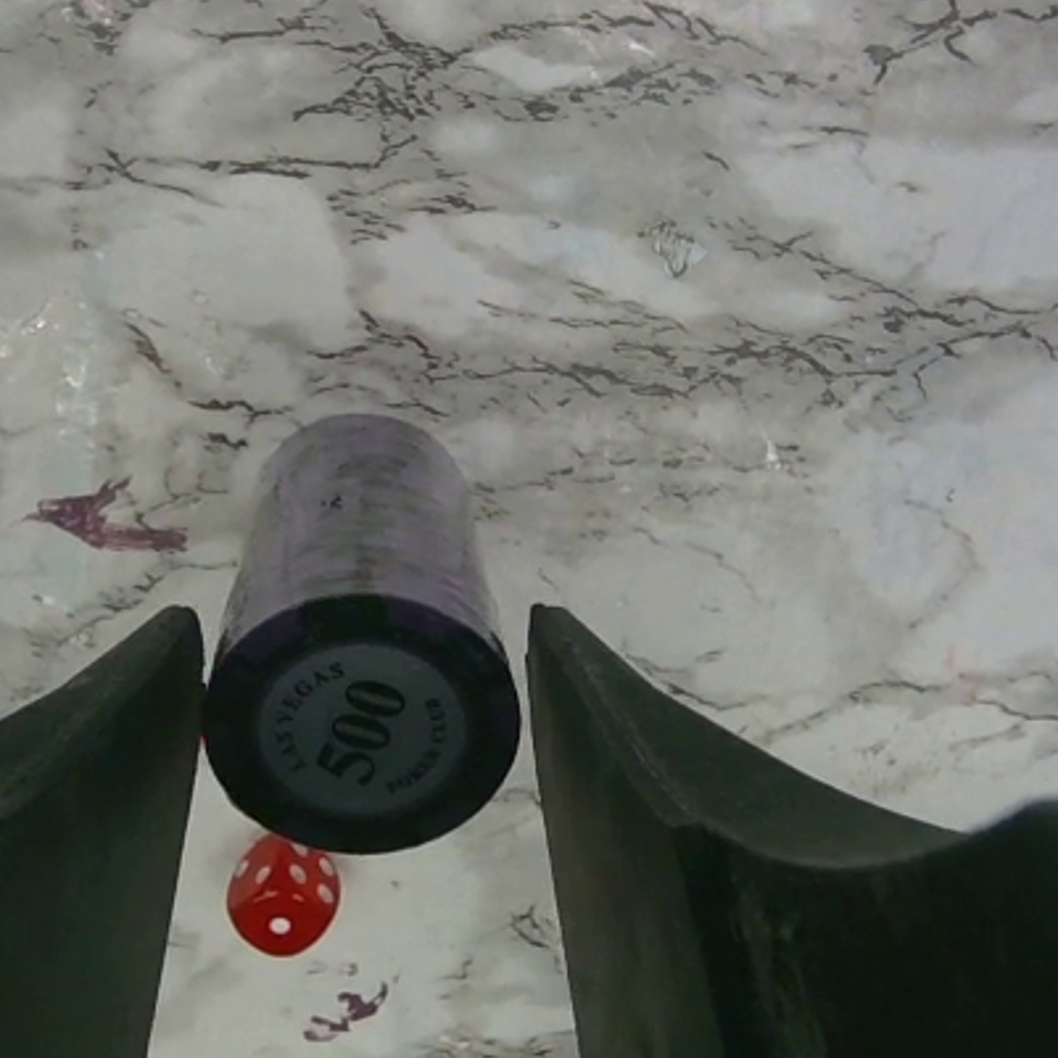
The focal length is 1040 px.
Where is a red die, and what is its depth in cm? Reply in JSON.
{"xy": [286, 895], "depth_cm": 20.7}
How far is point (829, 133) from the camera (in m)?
0.167
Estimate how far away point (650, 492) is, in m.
0.191
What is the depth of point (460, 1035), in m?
0.246
